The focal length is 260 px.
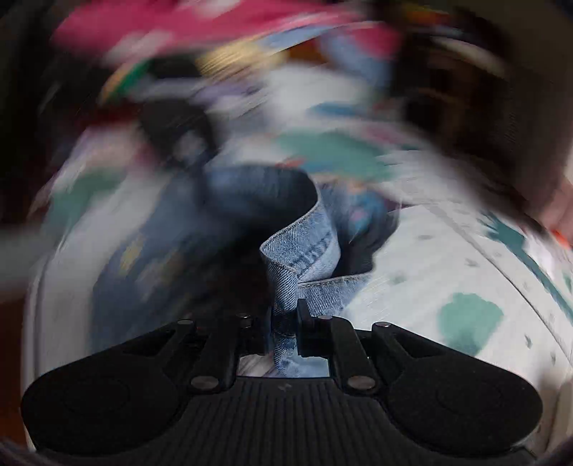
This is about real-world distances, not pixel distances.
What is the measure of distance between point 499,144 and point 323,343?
1402 mm

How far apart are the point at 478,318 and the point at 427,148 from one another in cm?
76.2

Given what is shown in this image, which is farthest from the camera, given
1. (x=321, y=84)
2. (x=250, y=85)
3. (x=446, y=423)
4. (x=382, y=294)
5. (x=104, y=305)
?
(x=321, y=84)

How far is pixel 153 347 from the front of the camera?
73 millimetres

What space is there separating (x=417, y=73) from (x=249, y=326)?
3.970 ft

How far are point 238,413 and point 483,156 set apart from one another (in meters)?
1.23

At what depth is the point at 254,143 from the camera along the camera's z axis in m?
0.63

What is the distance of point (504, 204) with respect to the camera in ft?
1.98

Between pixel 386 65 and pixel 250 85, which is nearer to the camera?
pixel 250 85

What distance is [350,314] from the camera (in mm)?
285

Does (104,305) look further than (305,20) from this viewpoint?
No

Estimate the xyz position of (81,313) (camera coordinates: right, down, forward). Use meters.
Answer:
(-0.224, 0.081, 0.235)

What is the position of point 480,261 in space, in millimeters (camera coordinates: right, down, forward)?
(365, 36, 383)

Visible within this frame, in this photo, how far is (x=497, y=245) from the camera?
43.0 centimetres

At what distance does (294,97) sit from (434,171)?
579mm

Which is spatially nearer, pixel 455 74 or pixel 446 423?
pixel 446 423

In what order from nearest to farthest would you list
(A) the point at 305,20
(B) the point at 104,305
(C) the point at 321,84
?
(B) the point at 104,305, (A) the point at 305,20, (C) the point at 321,84

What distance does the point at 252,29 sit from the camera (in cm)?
67.6

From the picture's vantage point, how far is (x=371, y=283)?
1.063 ft

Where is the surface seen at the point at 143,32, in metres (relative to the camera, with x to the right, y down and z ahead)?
(-0.417, -0.643, 0.547)

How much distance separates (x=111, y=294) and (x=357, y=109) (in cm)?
118.8

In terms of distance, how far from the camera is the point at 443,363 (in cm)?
5.9

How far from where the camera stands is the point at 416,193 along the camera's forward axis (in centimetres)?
53.5
